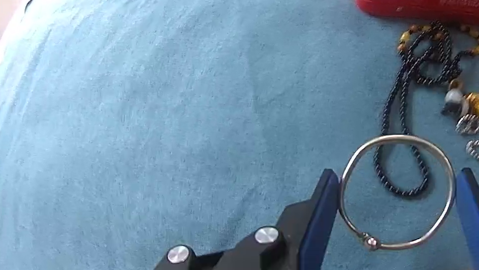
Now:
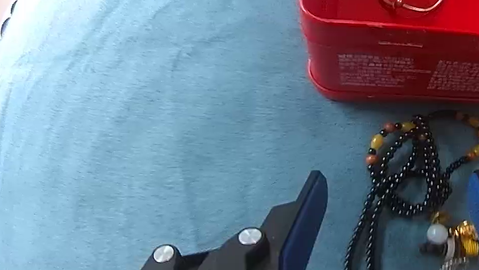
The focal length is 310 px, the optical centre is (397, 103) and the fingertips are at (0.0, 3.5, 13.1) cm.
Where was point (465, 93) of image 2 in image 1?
[466, 8]
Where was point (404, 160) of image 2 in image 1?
[425, 50]
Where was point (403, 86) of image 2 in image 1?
out of view
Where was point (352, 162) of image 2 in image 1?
[386, 51]
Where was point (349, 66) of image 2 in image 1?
out of view
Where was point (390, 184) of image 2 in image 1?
[416, 62]
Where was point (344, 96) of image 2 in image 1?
[379, 10]
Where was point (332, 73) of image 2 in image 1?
out of view
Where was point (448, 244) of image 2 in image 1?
[463, 104]
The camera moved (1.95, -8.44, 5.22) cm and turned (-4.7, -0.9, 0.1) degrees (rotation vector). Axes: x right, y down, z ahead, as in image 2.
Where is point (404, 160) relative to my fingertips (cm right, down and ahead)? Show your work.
Same point in image 1: (425, 50)
Lens distortion: small
Without the rotation = (425, 50) rotated by (4.7, 0.9, -0.1) degrees = (430, 23)
Parallax in y = 23 - 160 = -137 px
Pixels from centre = 23 - 103 = -80 px
Depth = (focal length * move down - pixels from centre * move ahead) / parallax = (310 * (-8.44) - (-80) * 5.22) / (-137) = (-2616.4 - (-417.6)) / (-137) = -2198.8 / (-137) = 16.0 cm
Right of the camera = (x - centre x) * depth / focal length = (404 - 397) * 16.0 / 310 = 0.4 cm
Down from the camera = (y - centre y) * depth / focal length = (160 - 103) * 16.0 / 310 = 2.9 cm
Offset = (right, down, depth) - fingertips = (0.4, 2.9, 16.0) - (0.0, 3.5, 13.1) = (0.4, -0.6, 2.9) cm
Would closing now pinch that exact spot? no
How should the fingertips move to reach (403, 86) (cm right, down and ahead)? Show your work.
Same point in image 1: out of view, so can't triangulate
Depth by eye ~ 15.5 cm
Right of the camera = (x - centre x) * depth / focal length = (403 - 397) * 15.5 / 310 = 0.3 cm
Down from the camera = (y - centre y) * depth / focal length = (86 - 103) * 15.5 / 310 = -0.8 cm
Offset = (right, down, depth) - fingertips = (0.3, -0.8, 15.5) - (0.0, 3.5, 13.1) = (0.3, -4.3, 2.4) cm
Would closing now pinch that exact spot? no
